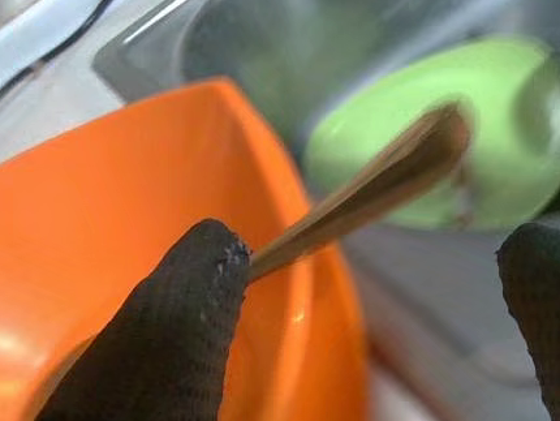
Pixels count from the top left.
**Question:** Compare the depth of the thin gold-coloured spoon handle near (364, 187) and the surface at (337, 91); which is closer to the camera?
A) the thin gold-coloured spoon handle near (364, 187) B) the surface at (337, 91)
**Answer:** A)

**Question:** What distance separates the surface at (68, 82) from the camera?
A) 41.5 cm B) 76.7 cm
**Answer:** A)

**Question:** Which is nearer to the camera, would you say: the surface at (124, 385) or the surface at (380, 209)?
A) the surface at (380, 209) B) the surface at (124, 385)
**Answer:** B)

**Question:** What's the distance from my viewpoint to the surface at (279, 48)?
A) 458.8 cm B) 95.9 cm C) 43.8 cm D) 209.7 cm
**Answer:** C)

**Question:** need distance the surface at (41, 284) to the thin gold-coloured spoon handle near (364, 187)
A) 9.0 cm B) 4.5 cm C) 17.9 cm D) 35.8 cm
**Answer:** C)

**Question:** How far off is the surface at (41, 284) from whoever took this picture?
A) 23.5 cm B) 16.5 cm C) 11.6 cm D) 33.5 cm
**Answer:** A)

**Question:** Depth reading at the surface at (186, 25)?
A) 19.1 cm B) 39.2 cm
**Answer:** B)

